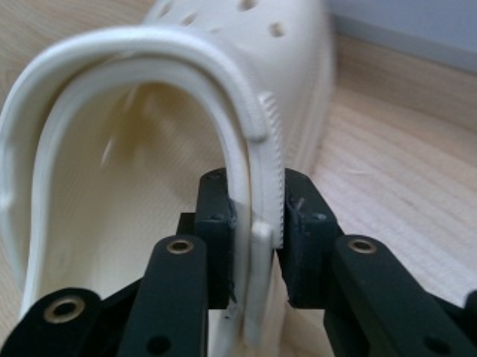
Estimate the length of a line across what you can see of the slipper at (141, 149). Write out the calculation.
True size ~ 7.8 cm
Edge pixels: (0, 117), (282, 181)
Apparent size = sqrt((282 - 0)**2 + (181 - 117)**2) = 289 px
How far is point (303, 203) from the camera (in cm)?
8.1
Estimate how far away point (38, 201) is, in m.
0.102
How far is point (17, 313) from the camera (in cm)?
17.7
